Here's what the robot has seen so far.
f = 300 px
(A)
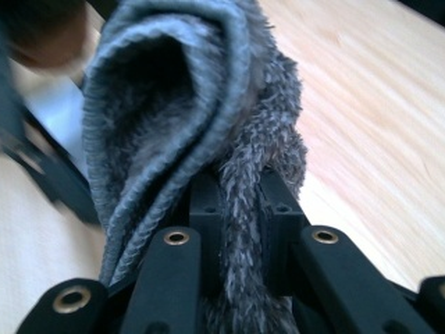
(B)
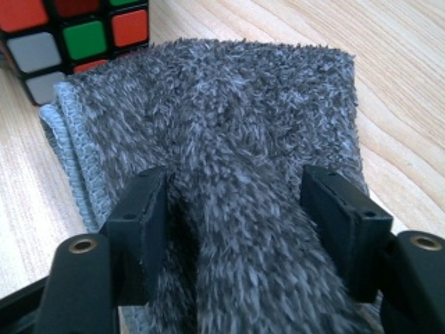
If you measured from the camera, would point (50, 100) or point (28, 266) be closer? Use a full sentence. Of point (50, 100) and point (28, 266), the one in front from the camera's view is point (28, 266).
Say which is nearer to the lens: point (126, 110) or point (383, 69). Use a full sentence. Of point (126, 110) and point (383, 69), the shallower in depth is point (126, 110).
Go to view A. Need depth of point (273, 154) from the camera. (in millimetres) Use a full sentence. The depth at point (273, 154) is 96 millimeters.
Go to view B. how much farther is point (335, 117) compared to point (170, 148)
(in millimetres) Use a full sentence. Point (335, 117) sits deeper in the scene than point (170, 148), by 23 millimeters.
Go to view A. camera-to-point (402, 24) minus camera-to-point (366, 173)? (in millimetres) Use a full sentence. Along the optical axis, point (402, 24) is offset behind point (366, 173) by 181 millimeters.
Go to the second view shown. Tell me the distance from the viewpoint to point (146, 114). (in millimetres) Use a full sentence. Point (146, 114) appears at a camera distance of 106 millimeters.
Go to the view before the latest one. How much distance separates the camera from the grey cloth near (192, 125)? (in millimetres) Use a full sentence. The range from the camera to the grey cloth near (192, 125) is 80 millimeters.
